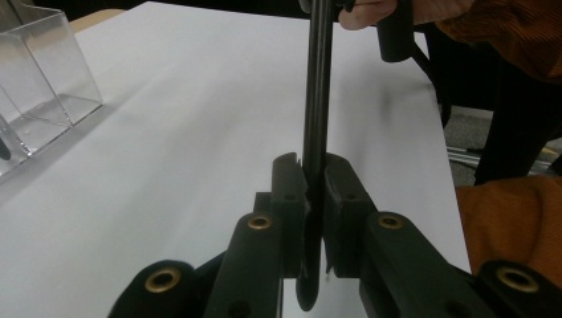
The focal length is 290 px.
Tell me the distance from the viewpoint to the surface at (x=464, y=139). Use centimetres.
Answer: Approximately 127.7 centimetres
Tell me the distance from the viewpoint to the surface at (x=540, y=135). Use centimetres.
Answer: Approximately 37.3 centimetres
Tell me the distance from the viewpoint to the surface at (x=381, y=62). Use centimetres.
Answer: Approximately 37.3 centimetres
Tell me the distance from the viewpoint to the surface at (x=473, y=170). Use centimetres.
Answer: Approximately 112.3 centimetres
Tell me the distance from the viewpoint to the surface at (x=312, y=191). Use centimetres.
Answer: Approximately 9.4 centimetres
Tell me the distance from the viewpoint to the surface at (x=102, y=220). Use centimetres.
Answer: Approximately 18.5 centimetres
